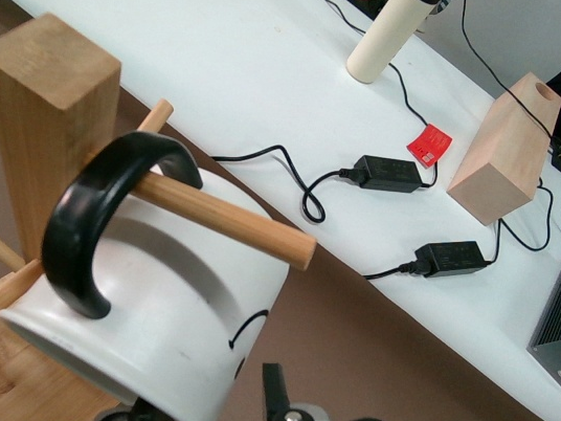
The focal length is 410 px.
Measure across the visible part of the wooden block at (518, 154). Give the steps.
Real size ≈ 14.6 cm
Edges: (477, 133), (543, 167)
Size in the image = sqrt((543 - 477)^2 + (167 - 133)^2) = 74 px
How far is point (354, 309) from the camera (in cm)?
51.8
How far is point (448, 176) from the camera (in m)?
0.74
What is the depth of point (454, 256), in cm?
61.4
